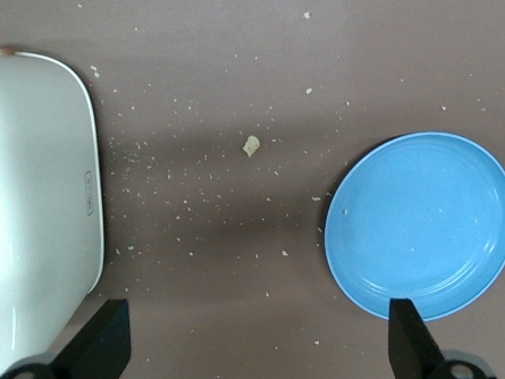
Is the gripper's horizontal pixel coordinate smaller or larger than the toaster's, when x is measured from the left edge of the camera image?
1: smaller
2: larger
2

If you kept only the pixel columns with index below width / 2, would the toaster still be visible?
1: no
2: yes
2

